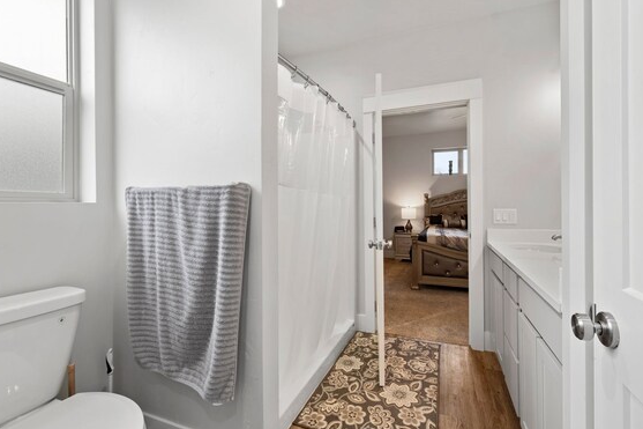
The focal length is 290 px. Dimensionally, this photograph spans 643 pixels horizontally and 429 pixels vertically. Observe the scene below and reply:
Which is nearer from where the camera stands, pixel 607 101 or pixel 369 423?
pixel 607 101

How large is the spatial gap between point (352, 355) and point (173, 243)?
1.55 m

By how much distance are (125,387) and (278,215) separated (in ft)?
3.75

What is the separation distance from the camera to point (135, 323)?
4.49 feet

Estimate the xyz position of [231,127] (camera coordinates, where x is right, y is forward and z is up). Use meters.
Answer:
(-0.37, 1.23, 0.36)

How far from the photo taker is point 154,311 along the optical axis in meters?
1.34

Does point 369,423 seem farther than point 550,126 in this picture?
No

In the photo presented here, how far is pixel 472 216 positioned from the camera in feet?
7.24

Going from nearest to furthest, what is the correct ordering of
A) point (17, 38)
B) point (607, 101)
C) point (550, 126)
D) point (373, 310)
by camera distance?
point (607, 101), point (17, 38), point (550, 126), point (373, 310)

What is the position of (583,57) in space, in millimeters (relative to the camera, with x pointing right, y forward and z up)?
(596, 627, 358)

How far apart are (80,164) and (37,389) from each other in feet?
3.12

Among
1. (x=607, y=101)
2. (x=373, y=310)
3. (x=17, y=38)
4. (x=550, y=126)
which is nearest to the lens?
(x=607, y=101)

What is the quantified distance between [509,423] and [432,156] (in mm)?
5137

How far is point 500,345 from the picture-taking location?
1.84 meters

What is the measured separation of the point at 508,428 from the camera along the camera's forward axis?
1427 mm

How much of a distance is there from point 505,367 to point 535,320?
31.4 inches

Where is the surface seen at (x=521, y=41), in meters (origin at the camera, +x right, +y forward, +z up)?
(1.48, 2.06, 1.28)

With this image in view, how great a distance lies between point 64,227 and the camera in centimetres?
135

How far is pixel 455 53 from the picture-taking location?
2221 mm

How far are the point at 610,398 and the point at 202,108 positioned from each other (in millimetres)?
1552

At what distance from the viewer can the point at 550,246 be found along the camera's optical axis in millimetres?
1940

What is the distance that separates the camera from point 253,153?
1.18m

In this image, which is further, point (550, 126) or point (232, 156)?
point (550, 126)
